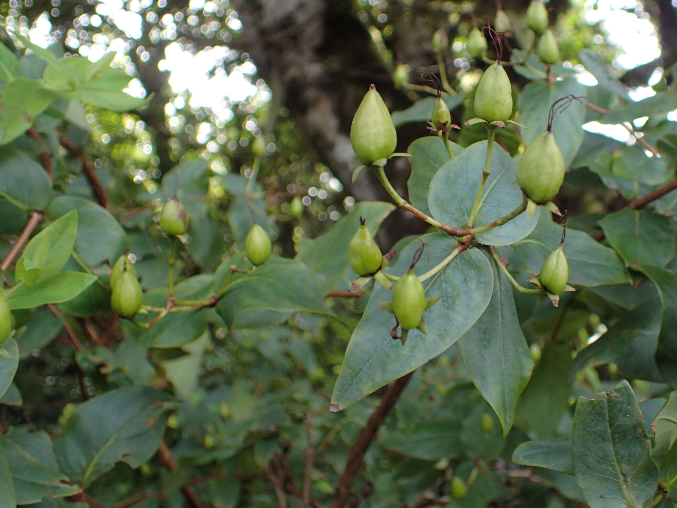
depth of the green stem at (484, 175): 5 in
